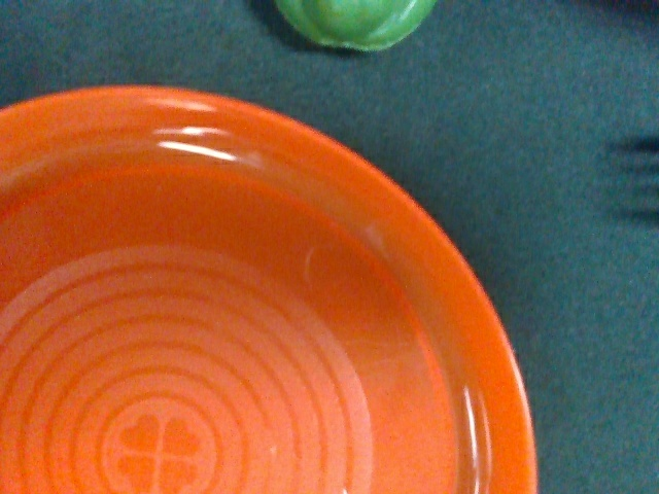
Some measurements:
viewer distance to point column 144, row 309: 167 mm
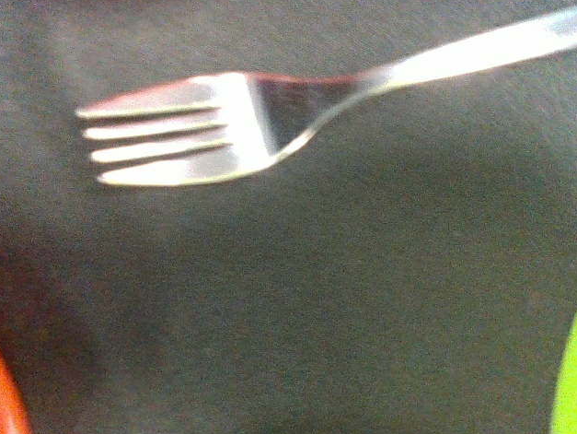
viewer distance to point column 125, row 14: 156 mm
